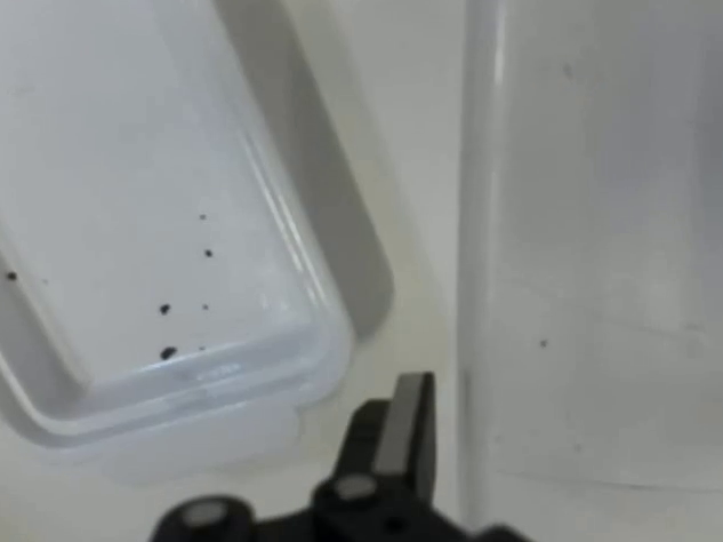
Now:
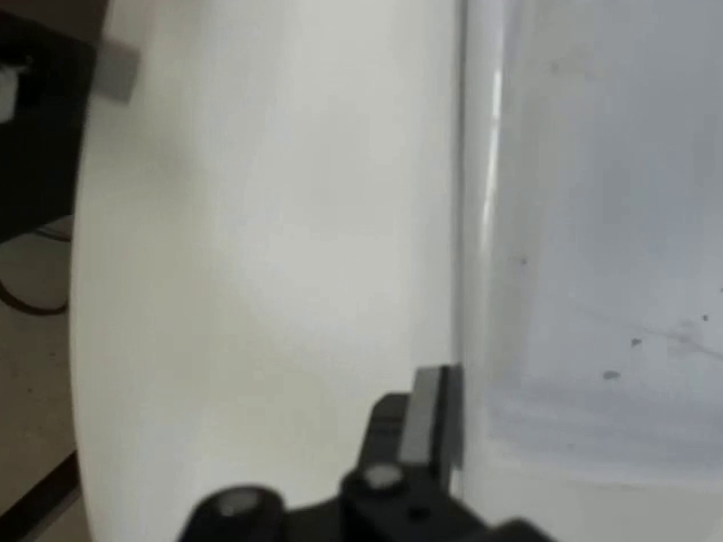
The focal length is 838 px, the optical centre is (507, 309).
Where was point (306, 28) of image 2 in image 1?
out of view
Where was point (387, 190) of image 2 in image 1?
out of view
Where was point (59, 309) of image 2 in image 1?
hidden
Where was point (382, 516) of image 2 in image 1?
on the gripper
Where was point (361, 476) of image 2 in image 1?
on the gripper
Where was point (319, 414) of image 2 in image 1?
out of view
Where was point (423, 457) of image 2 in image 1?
on the gripper
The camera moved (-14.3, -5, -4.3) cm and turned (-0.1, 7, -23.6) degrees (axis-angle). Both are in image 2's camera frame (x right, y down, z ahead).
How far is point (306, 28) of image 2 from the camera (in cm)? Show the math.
Match in image 1: out of view, so can't triangulate
Depth by eye ≈ 23.1 cm
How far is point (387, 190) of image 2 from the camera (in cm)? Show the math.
Match in image 1: out of view, so can't triangulate
Depth by eye ≈ 24.5 cm
